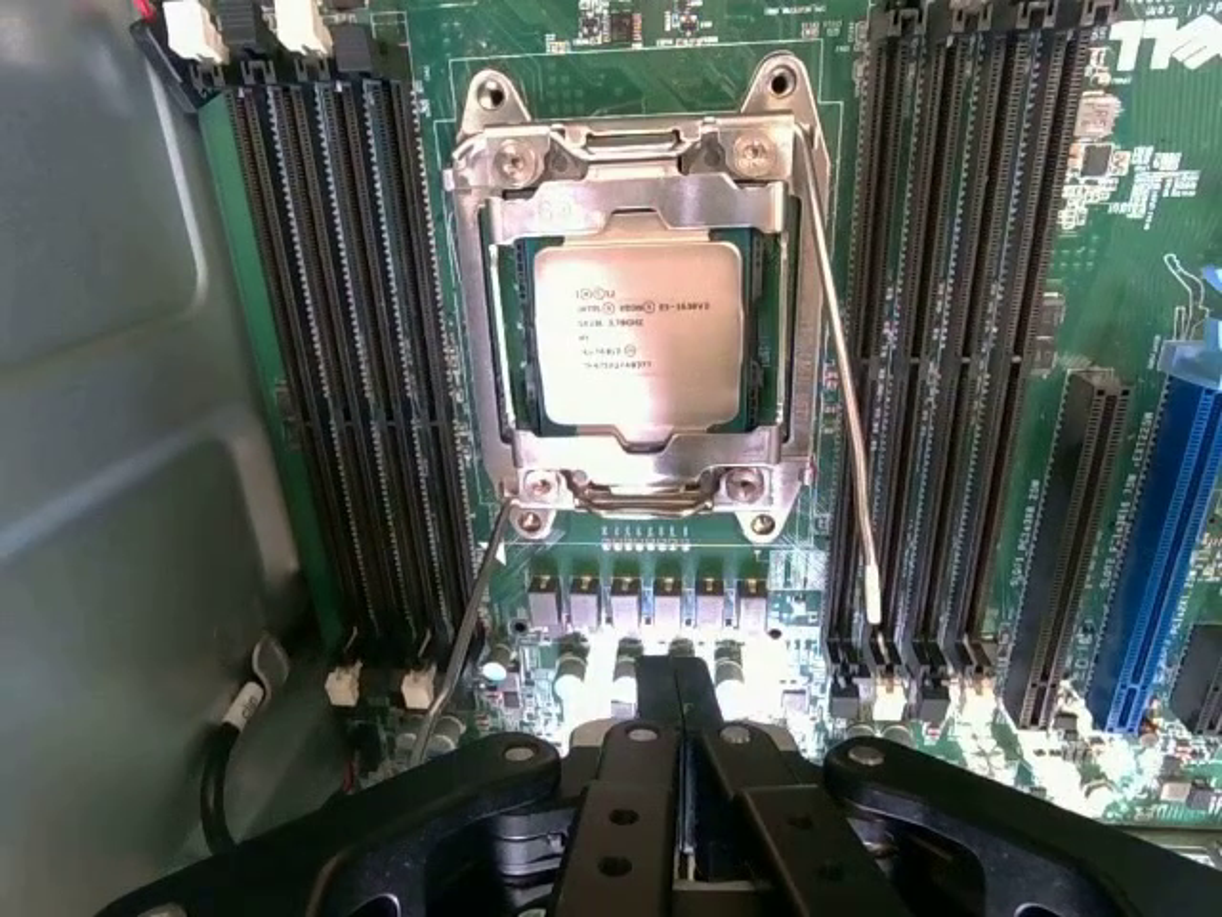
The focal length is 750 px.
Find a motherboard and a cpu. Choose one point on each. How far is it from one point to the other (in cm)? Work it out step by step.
Motherboard: pixel (442, 39), depth ≈ 14.6 cm
Cpu: pixel (634, 341), depth ≈ 15.9 cm
Gap in the image plane ≈ 6.9 cm
Depth gap = 15.9 − 14.6 = 1.3 cm
Distance = √(gap in the image plane² + depth gap²) = √(6.9² + 1.3²) = 7.0 cm
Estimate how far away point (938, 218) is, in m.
0.147
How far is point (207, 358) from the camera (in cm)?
16.5
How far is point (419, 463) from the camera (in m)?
0.184
